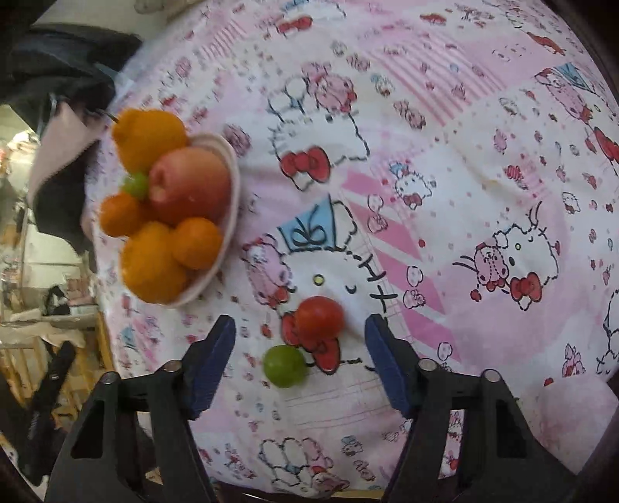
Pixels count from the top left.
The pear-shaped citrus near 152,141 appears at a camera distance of 0.18 m.
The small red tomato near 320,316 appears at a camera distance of 0.15 m.
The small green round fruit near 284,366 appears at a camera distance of 0.16 m.
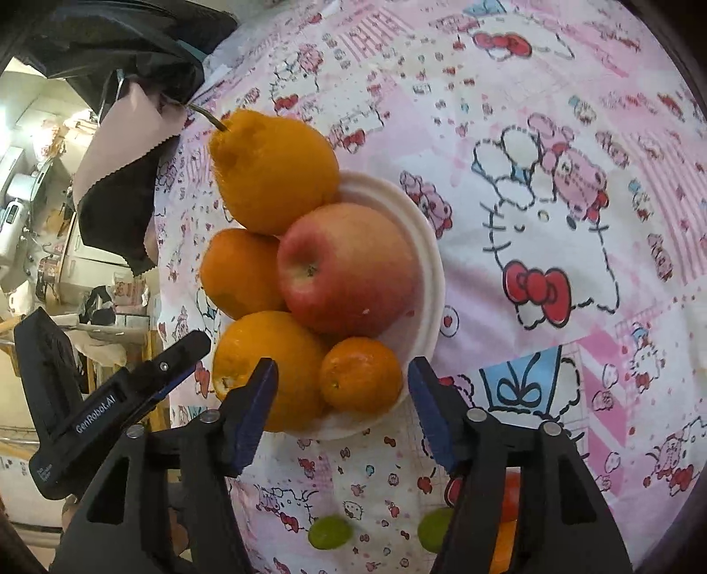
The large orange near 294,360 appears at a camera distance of 0.15 m.
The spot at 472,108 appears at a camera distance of 0.15 m.
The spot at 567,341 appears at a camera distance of 0.11 m.
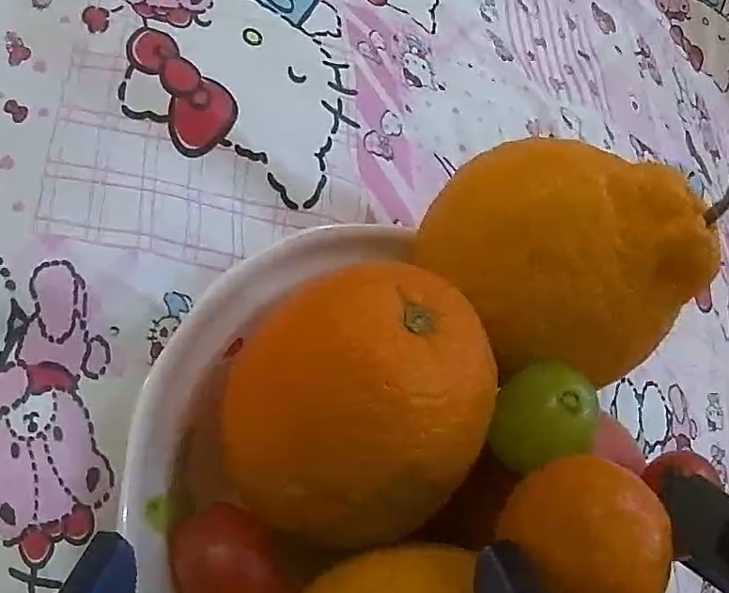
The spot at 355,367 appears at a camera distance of 0.12 m.
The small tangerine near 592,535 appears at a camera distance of 0.11 m.
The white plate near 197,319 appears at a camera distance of 0.15 m.
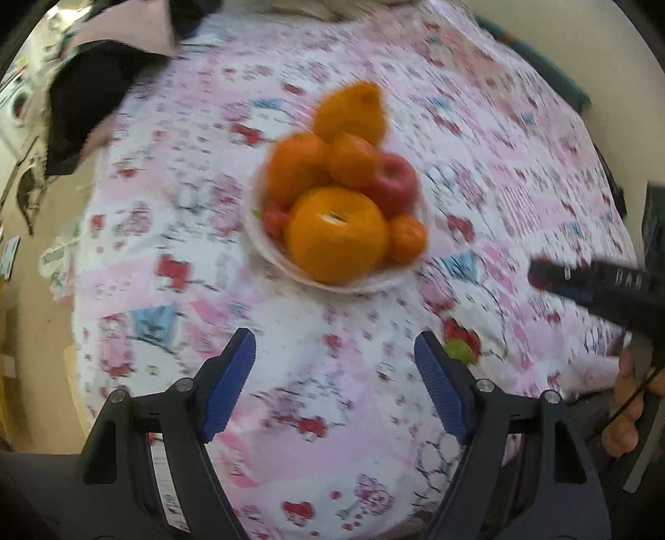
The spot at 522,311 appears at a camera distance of 0.25 m.
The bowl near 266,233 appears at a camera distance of 0.23 m.
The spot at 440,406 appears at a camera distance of 0.08 m.
